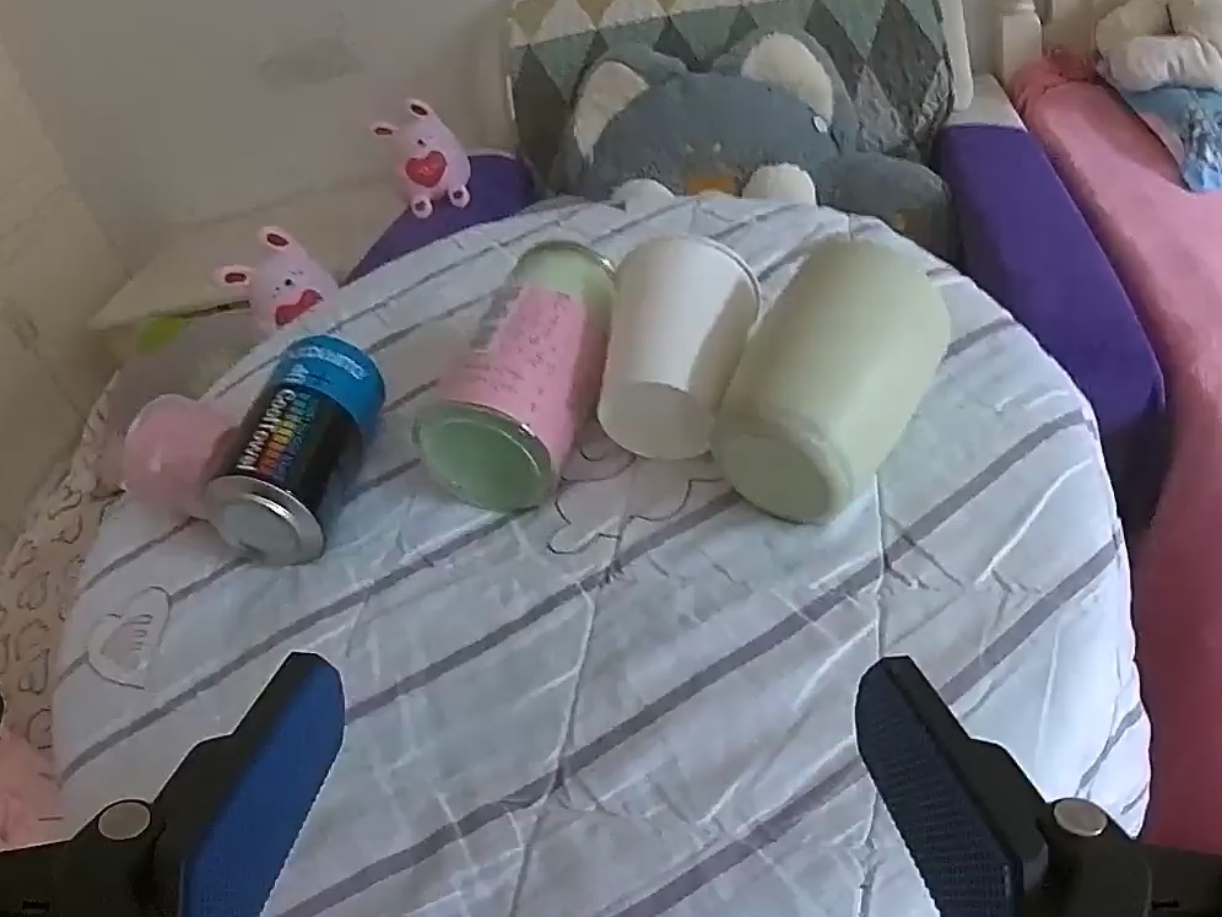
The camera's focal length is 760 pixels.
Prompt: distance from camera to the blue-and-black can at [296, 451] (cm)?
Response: Around 33.4 centimeters.

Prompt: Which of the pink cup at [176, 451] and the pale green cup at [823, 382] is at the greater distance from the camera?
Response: The pink cup.

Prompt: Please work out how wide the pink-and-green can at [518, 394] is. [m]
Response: Around 0.060 meters.

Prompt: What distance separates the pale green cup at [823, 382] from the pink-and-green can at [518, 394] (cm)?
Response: Around 12.4 centimeters.

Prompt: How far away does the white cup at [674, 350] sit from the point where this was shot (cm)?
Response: Around 31.1 centimeters.

